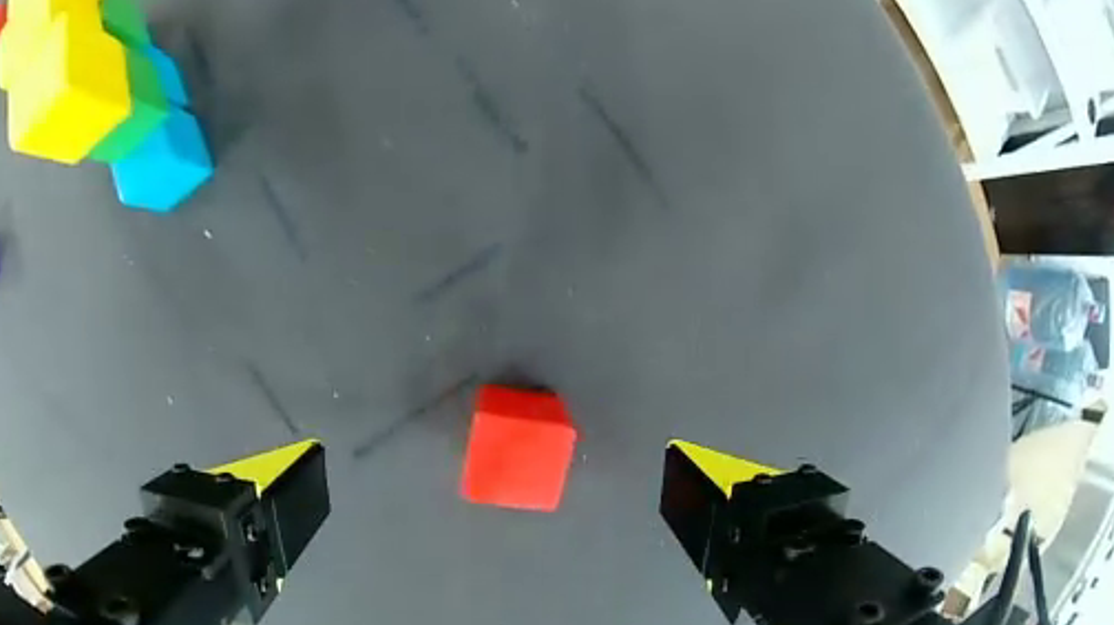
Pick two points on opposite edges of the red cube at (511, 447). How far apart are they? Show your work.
Physical size ≈ 3.0 cm
Endpoints: (470, 441), (568, 457)
Size in pixels = √((568 − 470)² + (457 − 441)²) = 99 px
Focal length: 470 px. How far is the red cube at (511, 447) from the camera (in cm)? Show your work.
Distance = focal length × physical size ÷ size in pixels = 470 × 3.0 ÷ 99 = 14.2 cm
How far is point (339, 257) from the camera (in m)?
0.159
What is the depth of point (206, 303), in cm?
15.9
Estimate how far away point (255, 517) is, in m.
0.068
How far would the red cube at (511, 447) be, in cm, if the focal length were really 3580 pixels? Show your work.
Distance = focal length × physical size ÷ size in pixels = 3580 × 3.0 ÷ 99 = 108.5 cm
